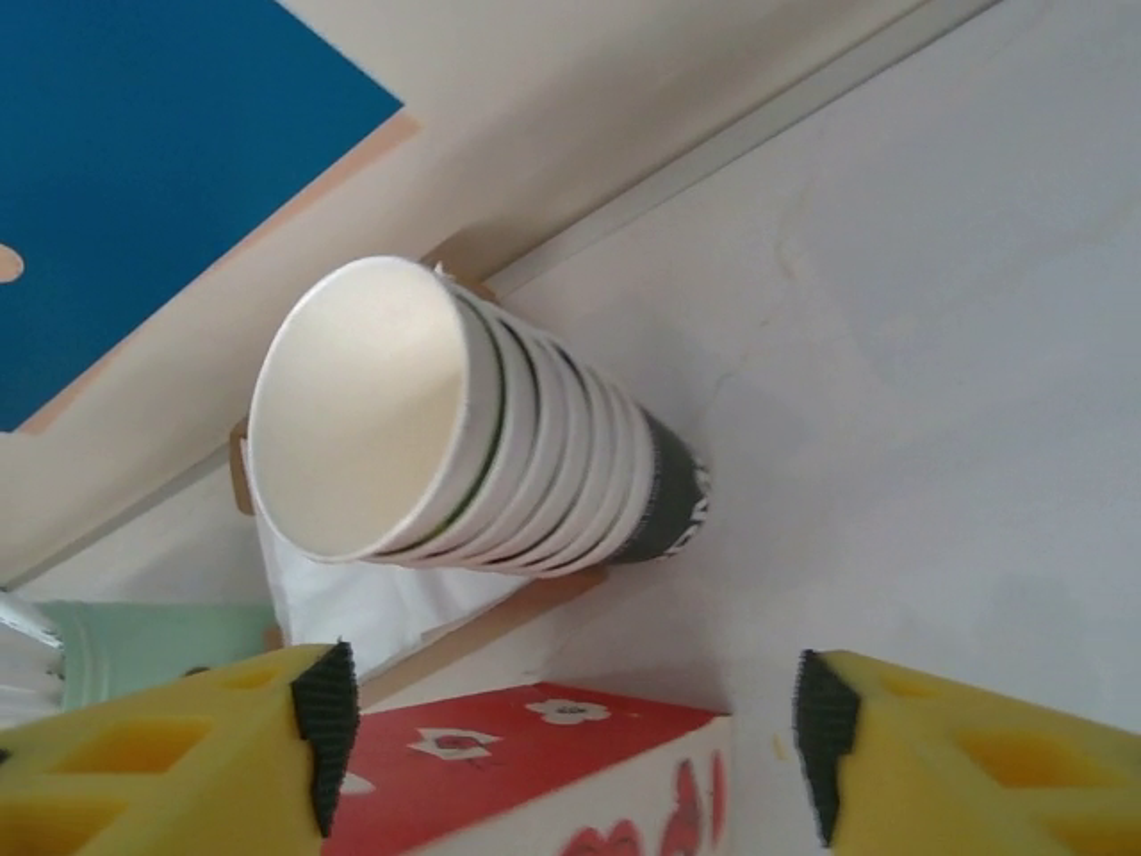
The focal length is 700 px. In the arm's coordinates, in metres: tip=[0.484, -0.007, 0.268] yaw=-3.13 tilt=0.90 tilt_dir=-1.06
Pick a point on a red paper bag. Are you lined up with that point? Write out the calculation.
Red paper bag: at (517, 785)
Spot straight below the gripper: (878, 653)
Error right in the image: about -0.079 m
Error up in the image: about -0.036 m
Image right, in the arm's axes = (cos(yaw), sin(yaw)) = (cos(-3.13), sin(-3.13)) = (-1.000, -0.012)
Image up, in the arm's axes = (-sin(yaw), cos(yaw)) = (0.012, -1.000)
Move = error right * image right + error up * image up = -0.079 * (-1.000, -0.012) + (-0.036) * (0.012, -1.000) = (0.079, 0.037) m
Target = tip + move = (0.484, -0.007) + (0.079, 0.037) = (0.563, 0.030) m
Distance to move = sqrt(0.079^2 + 0.037^2) = 0.087 m
Lined up (within 0.02 m)? 0.087 >= 0.02, so no
